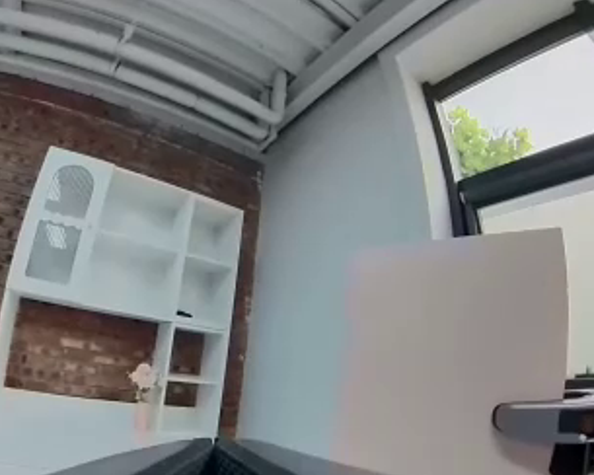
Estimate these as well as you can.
The estimated depth of the surface at 174,355 from the camera is 137 cm.
From the lens, the surface at 279,180 is about 199 cm away.
Relative to the camera, the surface at 150,150 sits at a depth of 164 cm.
In this photo, of the surface at 201,185 and the surface at 57,306, the one closer to the camera is the surface at 57,306.
The camera sees the surface at 147,314 at a depth of 108 cm.
The z-distance from the camera to the surface at 2,232 is 96 cm.
